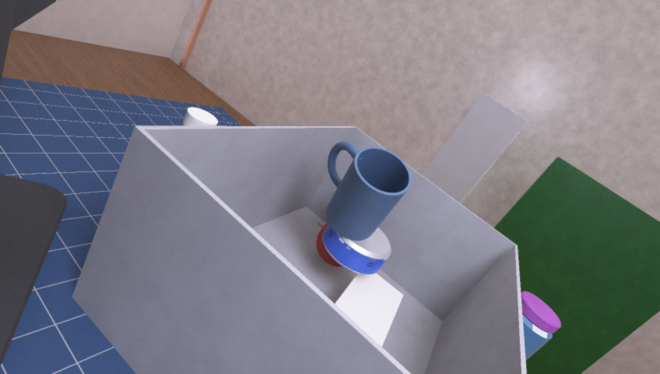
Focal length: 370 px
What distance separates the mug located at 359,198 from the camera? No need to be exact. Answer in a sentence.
The camera is separated from the mug located at 359,198 by 383 mm.

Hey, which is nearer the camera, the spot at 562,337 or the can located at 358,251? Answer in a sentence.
Comparing how far the spot at 562,337 and the can located at 358,251 are from the camera, the nearer is the can located at 358,251.

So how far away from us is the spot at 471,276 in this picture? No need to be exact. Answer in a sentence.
The image puts the spot at 471,276 at a depth of 558 mm.

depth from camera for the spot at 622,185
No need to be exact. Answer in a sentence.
The spot at 622,185 appears at a camera distance of 2258 mm.

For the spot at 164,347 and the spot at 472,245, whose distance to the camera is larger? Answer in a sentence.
Between the spot at 164,347 and the spot at 472,245, the object deeper in the scene is the spot at 472,245.

